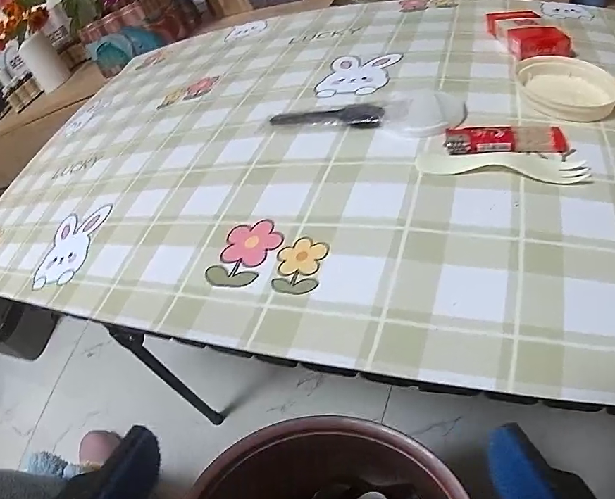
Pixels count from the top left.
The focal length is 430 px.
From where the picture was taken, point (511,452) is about 89 mm away.
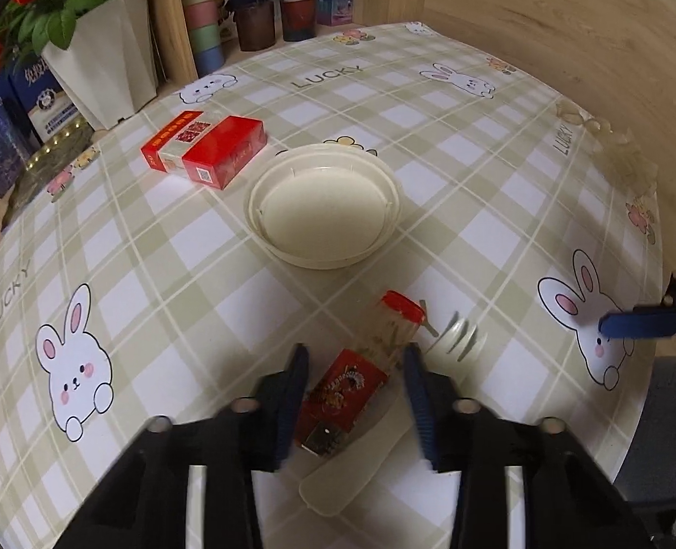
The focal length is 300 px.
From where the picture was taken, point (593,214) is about 187 mm away.
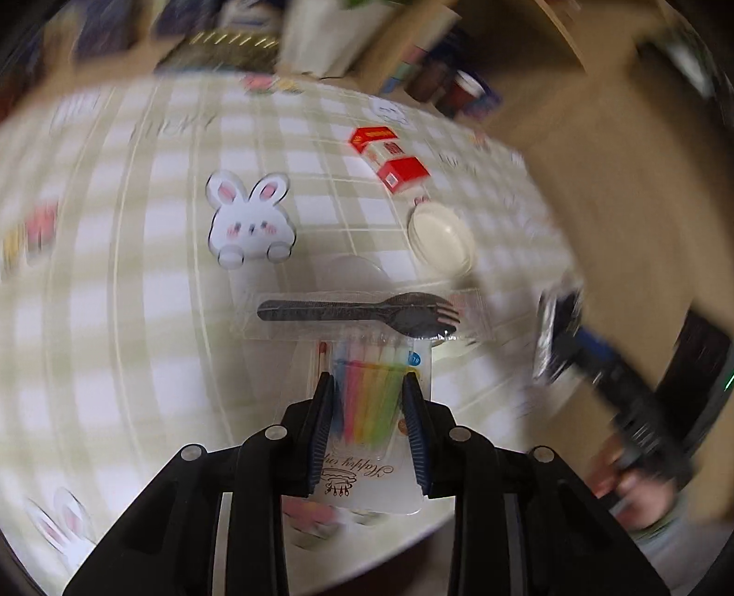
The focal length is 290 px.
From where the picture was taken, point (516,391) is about 283 mm away.
